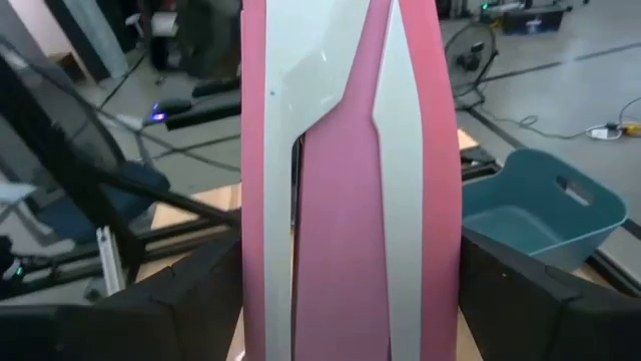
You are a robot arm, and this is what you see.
If you measured straight from the spot at x=294, y=226 to the spot at x=142, y=103 with a ruler, what would you get? Roughly is fine. Tell me briefly.
Answer:
About 170 inches.
How far is the spot at x=54, y=120 from me, looking through this camera? Roughly is fine. Tell me briefly.
Answer:
18 inches, roughly.
Is the spot at x=142, y=103 out past 400 inches from the camera? Write 1 for yes and 0 for no.
Answer:
0
Estimate the distance between the camera and the spot at x=228, y=220. Roughly is fine. Tell me briefly.
Answer:
24 inches or so.
